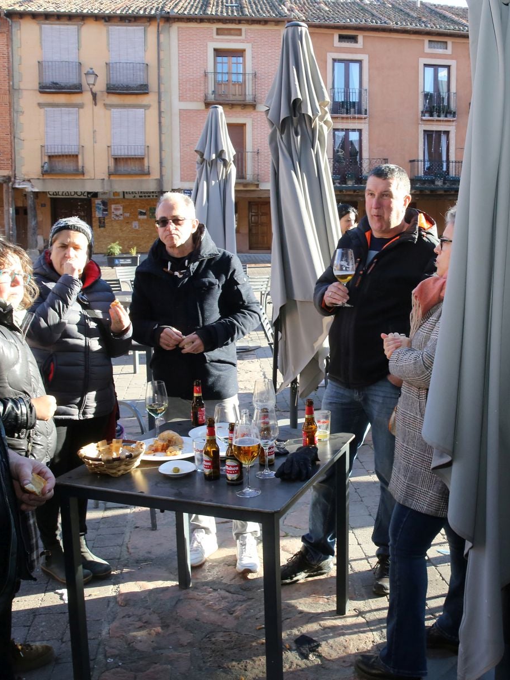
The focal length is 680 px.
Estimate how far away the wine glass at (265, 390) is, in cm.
310.4
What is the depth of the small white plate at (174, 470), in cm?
277.7
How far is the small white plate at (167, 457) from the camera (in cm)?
290.2
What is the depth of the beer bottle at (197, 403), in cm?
335.7
